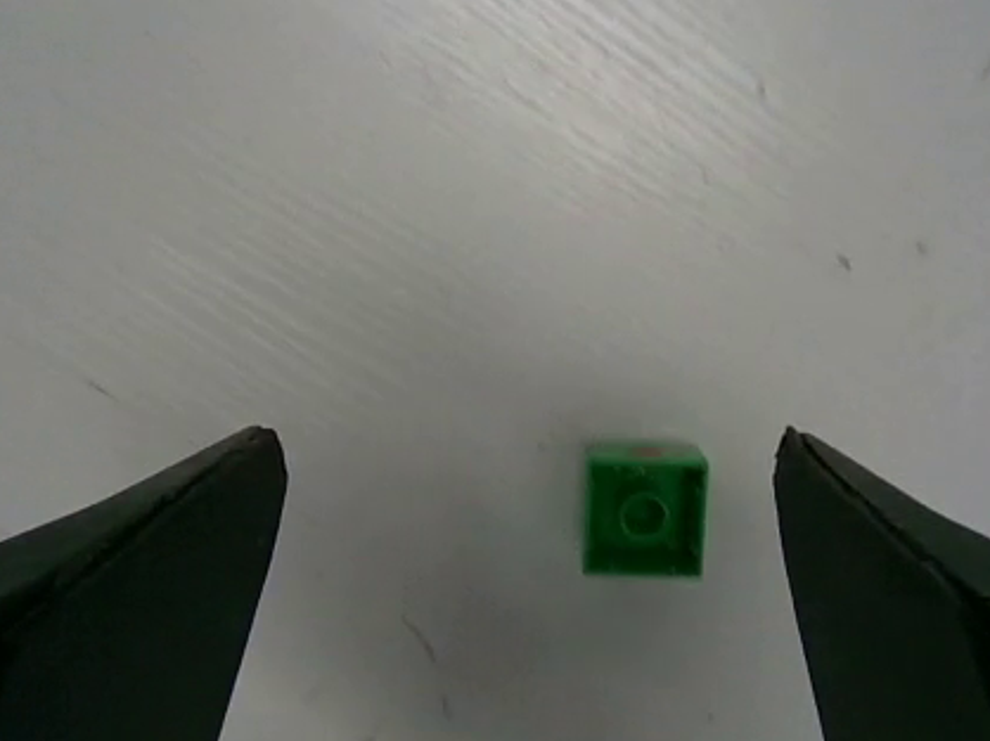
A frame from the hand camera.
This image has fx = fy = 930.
* **gripper advance to level with the green lego at (x=647, y=486):** 4.5 cm
